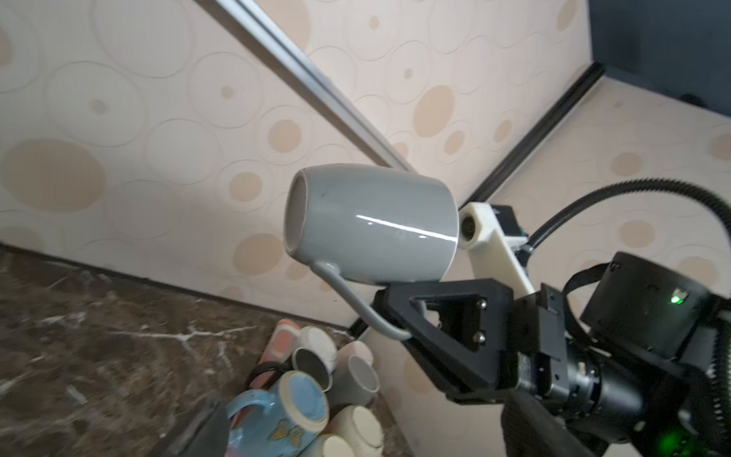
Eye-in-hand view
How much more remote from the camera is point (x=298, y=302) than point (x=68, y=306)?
40.5 cm
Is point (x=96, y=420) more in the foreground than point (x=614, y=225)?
Yes
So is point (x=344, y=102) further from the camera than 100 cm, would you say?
No
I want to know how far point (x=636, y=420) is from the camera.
23.1 cm
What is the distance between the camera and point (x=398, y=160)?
67.7 cm
